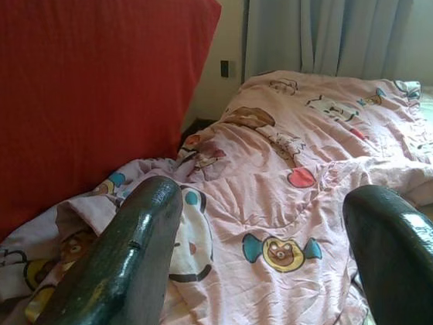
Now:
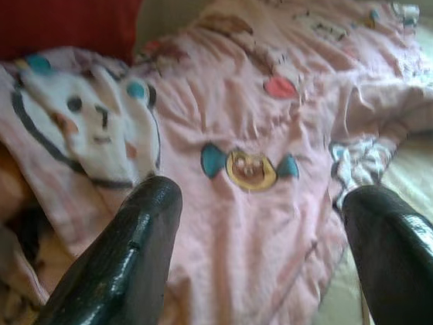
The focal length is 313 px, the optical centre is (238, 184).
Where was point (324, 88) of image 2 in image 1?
[338, 175]
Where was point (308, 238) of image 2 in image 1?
[332, 311]
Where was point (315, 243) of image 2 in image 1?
[338, 315]
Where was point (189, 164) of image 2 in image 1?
[234, 252]
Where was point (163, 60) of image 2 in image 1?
[205, 159]
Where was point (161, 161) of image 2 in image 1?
[213, 253]
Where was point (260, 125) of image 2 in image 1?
[287, 214]
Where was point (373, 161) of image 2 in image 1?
hidden
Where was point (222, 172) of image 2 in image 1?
[260, 257]
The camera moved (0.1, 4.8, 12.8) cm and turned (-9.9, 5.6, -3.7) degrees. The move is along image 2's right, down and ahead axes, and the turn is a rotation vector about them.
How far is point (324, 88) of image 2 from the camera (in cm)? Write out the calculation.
Same point in image 1: (338, 175)
Lens distortion: small
Corrected for the turn = (338, 175) rotated by (9.9, -5.6, 3.7) degrees = (309, 127)
Shift in y = 127 - 88 = 39 px
Pixels from centre = 127 - 184 = -57 px
Depth = (focal length × move down - pixels from centre × move ahead) / shift = (313 × 4.8 - (-57) × 12.8) / 39 = (1502.4 - (-729.6)) / 39 = 2232 / 39 = 57.2 cm
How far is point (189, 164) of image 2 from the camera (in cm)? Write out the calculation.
Same point in image 1: (234, 252)
Lens distortion: small
Corrected for the turn = (234, 252) rotated by (9.9, -5.6, 3.7) degrees = (201, 196)
Shift in y = 196 - 164 = 32 px
Pixels from centre = 196 - 184 = 12 px
Depth = (focal length × move down - pixels from centre × move ahead) / shift = (313 × 4.8 - 12 × 12.8) / 32 = (1502.4 - 153.6) / 32 = 1348.8 / 32 = 42.1 cm
